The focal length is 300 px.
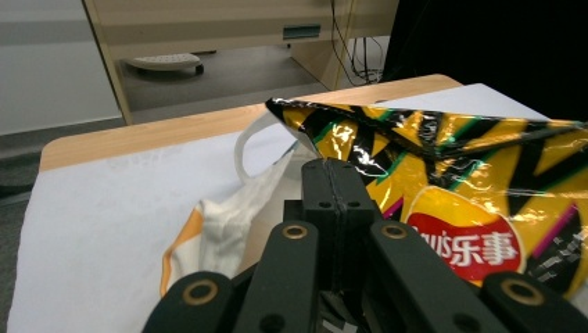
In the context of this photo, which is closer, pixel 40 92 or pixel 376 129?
pixel 376 129

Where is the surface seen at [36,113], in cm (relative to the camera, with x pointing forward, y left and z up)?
(117.4, 101.1, 20.8)

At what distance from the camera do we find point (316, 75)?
194.8 cm

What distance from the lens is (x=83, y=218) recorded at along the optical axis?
300 mm

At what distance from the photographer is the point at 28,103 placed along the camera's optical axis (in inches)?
44.98

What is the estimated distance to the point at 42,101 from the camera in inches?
45.79

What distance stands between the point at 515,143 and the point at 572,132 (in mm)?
20

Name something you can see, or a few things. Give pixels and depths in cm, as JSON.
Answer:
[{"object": "white cloth tote bag", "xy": [222, 229], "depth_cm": 18.2}]

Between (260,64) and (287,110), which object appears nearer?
(287,110)

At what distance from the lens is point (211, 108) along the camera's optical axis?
62.28 inches

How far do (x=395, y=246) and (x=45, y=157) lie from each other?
46.5cm

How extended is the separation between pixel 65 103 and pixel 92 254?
1.235 m

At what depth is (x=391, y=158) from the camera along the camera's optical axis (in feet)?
0.467

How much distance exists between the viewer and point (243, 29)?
138.8 cm

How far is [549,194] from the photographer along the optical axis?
118mm

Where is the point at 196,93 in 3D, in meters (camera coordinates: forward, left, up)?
(1.686, 0.544, 0.406)

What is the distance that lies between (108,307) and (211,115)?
0.319 meters

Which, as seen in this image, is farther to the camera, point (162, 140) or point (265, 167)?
point (162, 140)
